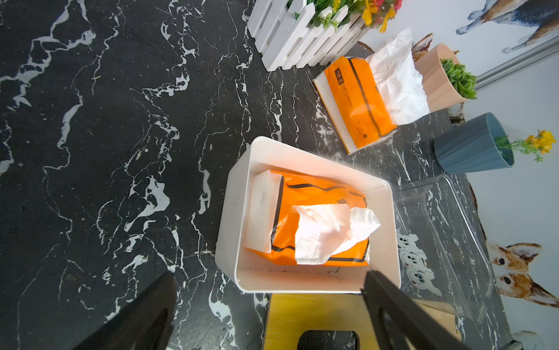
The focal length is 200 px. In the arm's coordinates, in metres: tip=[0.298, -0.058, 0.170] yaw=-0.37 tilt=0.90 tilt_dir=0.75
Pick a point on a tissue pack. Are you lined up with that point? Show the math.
Tissue pack: at (317, 193)
Spot straight below the gripper: (208, 257)
Gap right in the picture: about 0.104 m
Gap up in the picture: about 0.066 m
Picture right, in the arm's axes = (cos(yaw), sin(yaw)) = (cos(-0.37), sin(-0.37)) = (0.932, -0.362)
Picture up, in the arm's axes = (-sin(yaw), cos(yaw)) = (0.362, 0.932)
Move = gap right * picture right + gap up * picture up = 0.104 * (0.932, -0.362) + 0.066 * (0.362, 0.932) = (0.121, 0.024) m
New position = tip + move = (0.298, -0.058) + (0.121, 0.024) = (0.419, -0.034) m
Distance to move = sqrt(0.121^2 + 0.024^2) = 0.123 m
Lined up (within 0.02 m)? 0.123 >= 0.02, so no
